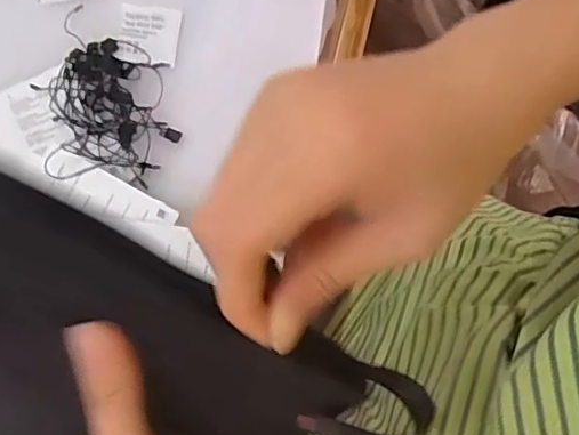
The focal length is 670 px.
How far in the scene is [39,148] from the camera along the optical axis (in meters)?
0.403

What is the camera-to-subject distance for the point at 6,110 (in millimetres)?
408

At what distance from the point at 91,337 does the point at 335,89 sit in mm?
113

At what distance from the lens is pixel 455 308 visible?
0.360m

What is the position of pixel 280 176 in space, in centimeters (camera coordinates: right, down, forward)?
(-0.3, -1.1, 19.2)

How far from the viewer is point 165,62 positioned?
430 millimetres

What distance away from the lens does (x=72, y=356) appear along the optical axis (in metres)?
0.219

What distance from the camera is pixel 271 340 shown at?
0.697 feet

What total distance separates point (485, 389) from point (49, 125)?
11.47 inches

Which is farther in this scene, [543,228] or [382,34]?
[382,34]

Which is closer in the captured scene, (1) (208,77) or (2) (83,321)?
(2) (83,321)

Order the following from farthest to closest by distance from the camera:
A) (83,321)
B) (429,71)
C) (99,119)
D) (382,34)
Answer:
(382,34), (99,119), (429,71), (83,321)

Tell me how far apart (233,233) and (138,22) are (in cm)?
28.5

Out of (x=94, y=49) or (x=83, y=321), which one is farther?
(x=94, y=49)

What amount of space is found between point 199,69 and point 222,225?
0.262m

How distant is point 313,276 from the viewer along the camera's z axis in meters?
0.216

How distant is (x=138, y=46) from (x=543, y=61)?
10.19 inches

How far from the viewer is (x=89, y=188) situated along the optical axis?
386mm

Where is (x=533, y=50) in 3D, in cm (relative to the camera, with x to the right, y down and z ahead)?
(8.9, -6.1, 26.4)

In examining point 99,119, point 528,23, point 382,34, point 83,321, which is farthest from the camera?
point 382,34

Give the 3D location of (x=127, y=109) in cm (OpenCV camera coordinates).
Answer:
(-10.1, -6.7, 41.2)

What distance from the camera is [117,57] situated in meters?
0.425

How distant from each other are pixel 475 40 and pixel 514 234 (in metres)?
0.182
